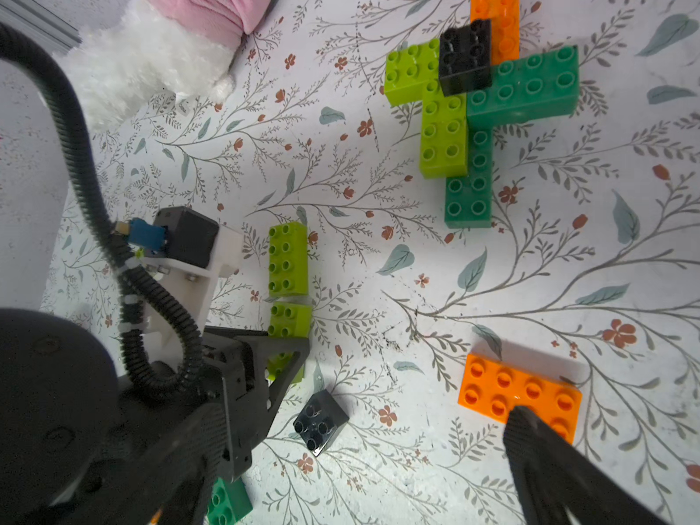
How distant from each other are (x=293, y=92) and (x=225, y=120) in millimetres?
110

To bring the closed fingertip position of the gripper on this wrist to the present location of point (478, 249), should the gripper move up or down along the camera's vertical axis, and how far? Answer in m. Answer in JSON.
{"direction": "up", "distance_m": 0.058}

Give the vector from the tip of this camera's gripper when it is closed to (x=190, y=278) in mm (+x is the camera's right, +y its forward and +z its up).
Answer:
(-100, 83, 40)

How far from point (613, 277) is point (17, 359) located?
272mm

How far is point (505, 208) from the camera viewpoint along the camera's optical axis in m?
0.212

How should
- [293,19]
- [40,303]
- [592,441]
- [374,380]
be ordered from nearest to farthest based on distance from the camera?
[592,441] → [374,380] → [293,19] → [40,303]

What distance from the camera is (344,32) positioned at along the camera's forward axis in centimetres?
31.4

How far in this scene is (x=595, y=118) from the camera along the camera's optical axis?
193 millimetres

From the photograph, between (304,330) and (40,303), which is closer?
(304,330)

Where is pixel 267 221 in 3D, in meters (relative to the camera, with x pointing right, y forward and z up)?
(-0.088, 0.324, 0.042)

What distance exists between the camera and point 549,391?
170 millimetres

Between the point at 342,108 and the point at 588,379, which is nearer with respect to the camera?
the point at 588,379

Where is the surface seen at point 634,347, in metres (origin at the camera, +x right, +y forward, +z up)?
(0.172, 0.169, -0.048)

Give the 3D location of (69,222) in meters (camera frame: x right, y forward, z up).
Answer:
(-0.498, 0.548, 0.066)

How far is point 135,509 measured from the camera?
0.215 ft

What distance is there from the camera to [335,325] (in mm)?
267

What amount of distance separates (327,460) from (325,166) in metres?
0.252

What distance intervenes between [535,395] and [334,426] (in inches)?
5.73

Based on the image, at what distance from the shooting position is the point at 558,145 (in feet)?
0.660

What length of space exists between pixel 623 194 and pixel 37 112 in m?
0.897

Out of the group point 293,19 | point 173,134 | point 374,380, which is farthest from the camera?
point 173,134

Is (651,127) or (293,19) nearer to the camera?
(651,127)

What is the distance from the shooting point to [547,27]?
0.704 feet

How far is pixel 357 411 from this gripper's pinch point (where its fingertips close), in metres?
0.165

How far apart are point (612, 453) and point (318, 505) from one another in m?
0.218

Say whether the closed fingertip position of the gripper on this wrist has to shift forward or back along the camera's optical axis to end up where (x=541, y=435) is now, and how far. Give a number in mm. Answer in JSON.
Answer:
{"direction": "back", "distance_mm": 18}

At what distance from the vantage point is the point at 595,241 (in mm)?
184
